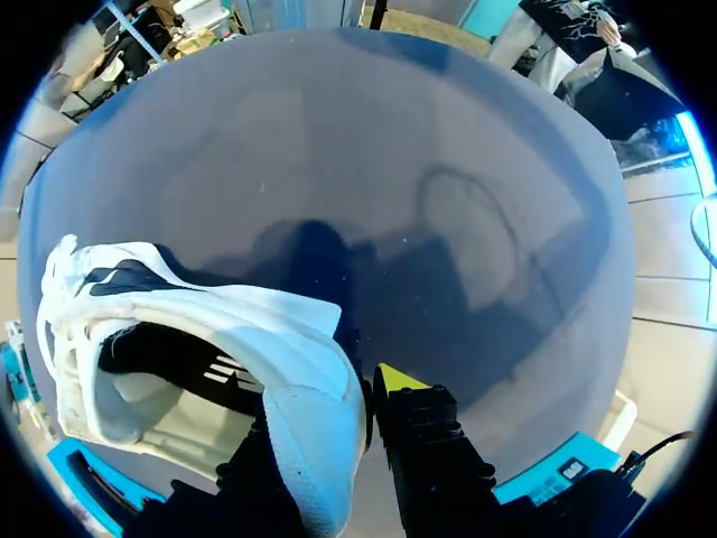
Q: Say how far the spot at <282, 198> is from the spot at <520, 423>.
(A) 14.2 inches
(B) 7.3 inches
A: (A)
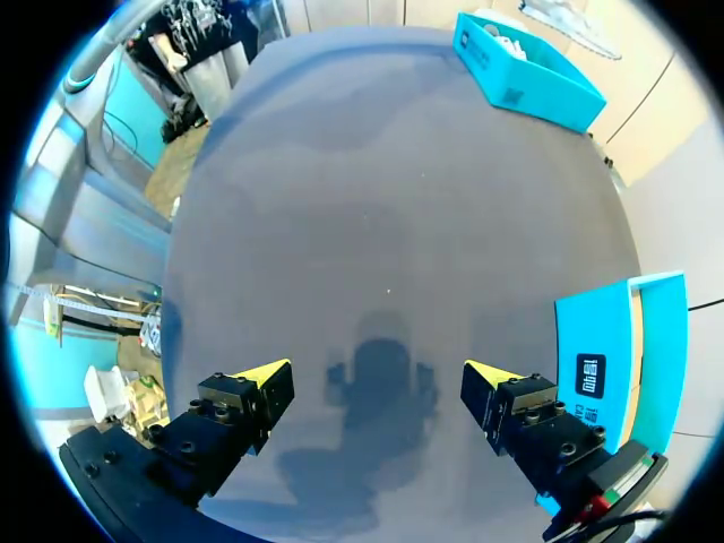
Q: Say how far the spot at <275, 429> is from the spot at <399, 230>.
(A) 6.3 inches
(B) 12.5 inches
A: (B)
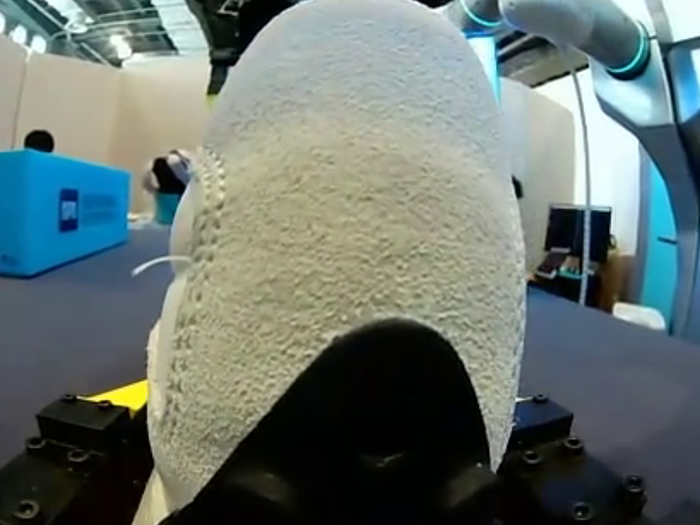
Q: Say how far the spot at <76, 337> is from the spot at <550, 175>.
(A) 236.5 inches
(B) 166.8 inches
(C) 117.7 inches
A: (C)
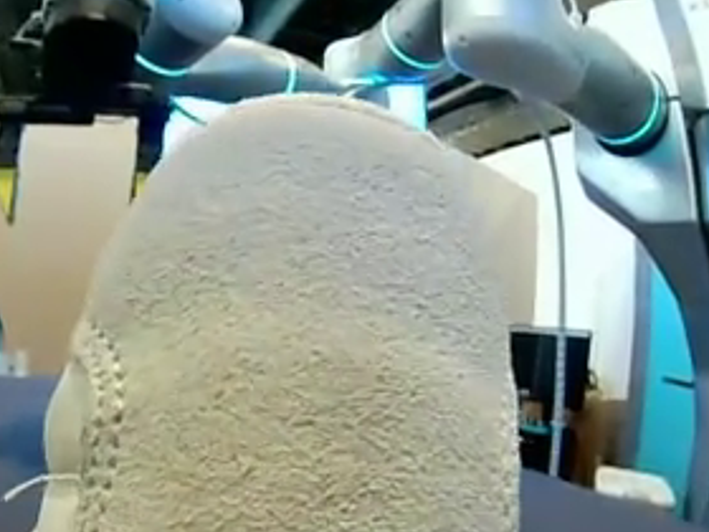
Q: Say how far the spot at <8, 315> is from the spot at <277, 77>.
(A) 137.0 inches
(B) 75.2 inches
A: (B)
